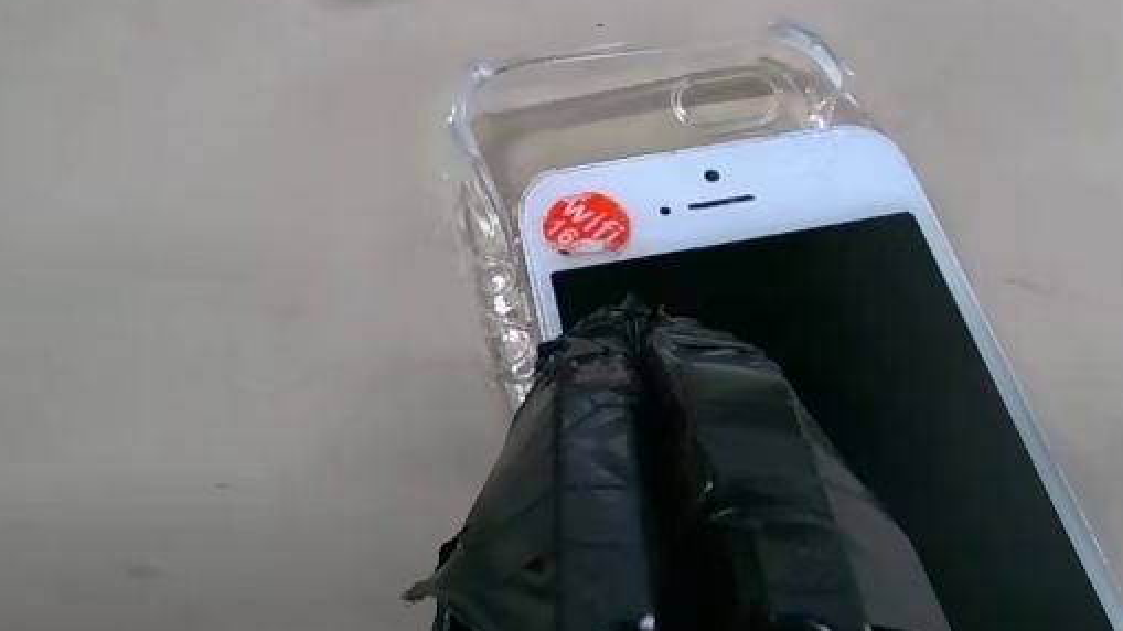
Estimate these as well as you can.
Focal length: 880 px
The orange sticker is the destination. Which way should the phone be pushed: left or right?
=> left
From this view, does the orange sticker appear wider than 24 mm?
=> no
